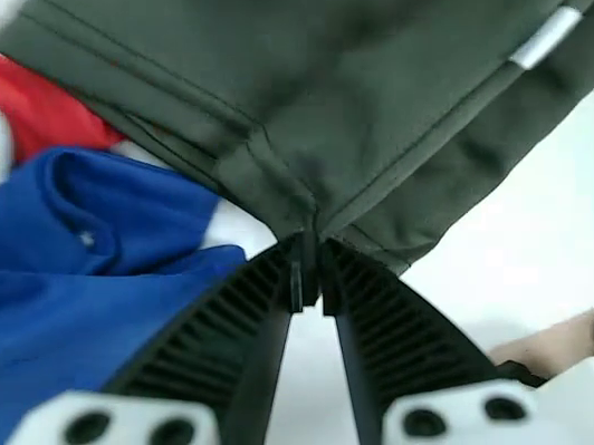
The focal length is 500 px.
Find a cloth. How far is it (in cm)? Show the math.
Pixel: (46, 118)
Edges: (15, 149), (59, 87)
Span in pixels = √((59 − 15)² + (149 − 87)²) = 76 px
True span ≈ 2.4 cm
Depth = focal length × true span ÷ span in pixels = 500 × 2.4 ÷ 76 = 15.8 cm
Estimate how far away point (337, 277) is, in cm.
11.3
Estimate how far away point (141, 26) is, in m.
0.160
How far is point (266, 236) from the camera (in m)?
0.198
